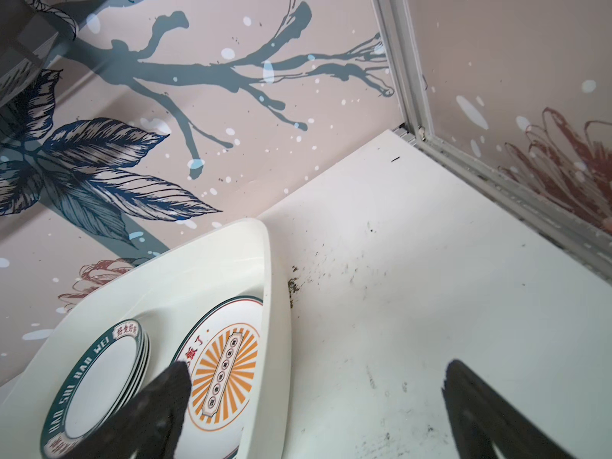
The spot at pixel (x=253, y=137) sits deeper in the scene than the spot at pixel (x=430, y=349), by 23.7 cm.
The distance separating the spot at pixel (x=549, y=361) and the spot at pixel (x=378, y=381) is roughly 13.9 cm.
The distance from the camera to the spot at pixel (x=549, y=361) is 19.7 cm.
Checking the spot at pixel (x=378, y=381) against the spot at pixel (x=234, y=133), the farther from the camera turns out to be the spot at pixel (x=234, y=133).
Taking depth into account, the spot at pixel (x=253, y=137) and the spot at pixel (x=234, y=133) are 3.4 cm apart.
